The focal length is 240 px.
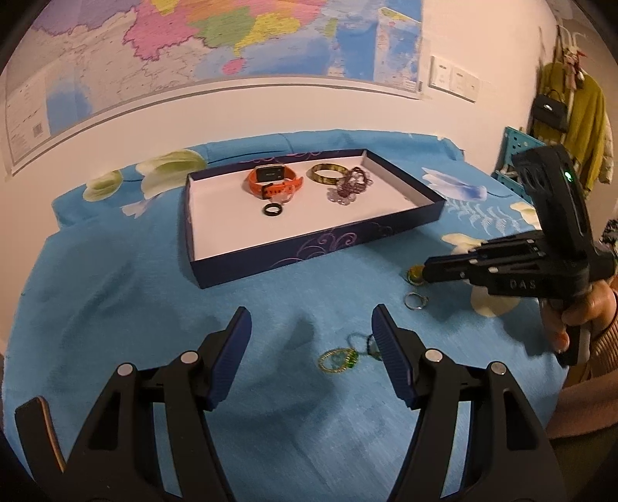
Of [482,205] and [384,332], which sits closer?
[384,332]

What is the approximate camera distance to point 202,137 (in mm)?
338

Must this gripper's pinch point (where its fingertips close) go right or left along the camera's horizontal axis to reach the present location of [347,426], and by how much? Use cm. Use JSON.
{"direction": "right", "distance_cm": 2.2}

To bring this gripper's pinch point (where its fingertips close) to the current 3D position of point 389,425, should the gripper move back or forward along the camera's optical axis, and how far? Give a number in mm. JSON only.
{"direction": "back", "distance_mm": 19}

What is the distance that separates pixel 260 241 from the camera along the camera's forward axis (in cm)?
23.3

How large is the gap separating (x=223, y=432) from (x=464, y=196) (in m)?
0.455

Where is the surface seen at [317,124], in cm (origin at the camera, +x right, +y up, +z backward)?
(1.3, 23.7, -41.2)

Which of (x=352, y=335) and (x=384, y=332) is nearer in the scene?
(x=384, y=332)

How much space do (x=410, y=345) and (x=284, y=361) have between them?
9.2 cm

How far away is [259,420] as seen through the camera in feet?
0.366

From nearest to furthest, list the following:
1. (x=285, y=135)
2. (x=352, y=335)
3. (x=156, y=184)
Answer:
1. (x=352, y=335)
2. (x=156, y=184)
3. (x=285, y=135)

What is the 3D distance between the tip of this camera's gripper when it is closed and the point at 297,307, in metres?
0.050

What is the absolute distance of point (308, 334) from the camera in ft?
0.530

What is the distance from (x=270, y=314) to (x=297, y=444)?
0.318 feet

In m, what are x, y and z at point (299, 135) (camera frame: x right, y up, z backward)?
(-0.021, 0.205, -0.398)

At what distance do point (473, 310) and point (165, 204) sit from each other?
0.378 metres

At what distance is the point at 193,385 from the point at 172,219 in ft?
0.791

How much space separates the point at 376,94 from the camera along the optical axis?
1.347ft

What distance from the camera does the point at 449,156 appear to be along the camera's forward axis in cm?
56.6

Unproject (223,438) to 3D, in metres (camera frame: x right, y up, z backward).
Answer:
(-0.051, -0.111, -0.099)

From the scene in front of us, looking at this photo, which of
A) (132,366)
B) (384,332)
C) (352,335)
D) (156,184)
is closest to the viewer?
(132,366)

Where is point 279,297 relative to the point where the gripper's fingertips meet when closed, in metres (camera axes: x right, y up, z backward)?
(-0.025, -0.004, -0.054)

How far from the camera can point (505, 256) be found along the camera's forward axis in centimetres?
16.8

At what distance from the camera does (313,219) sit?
26.6 centimetres

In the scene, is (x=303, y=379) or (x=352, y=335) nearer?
(x=303, y=379)

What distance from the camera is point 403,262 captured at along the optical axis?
0.731 feet

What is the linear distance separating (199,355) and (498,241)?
0.255m
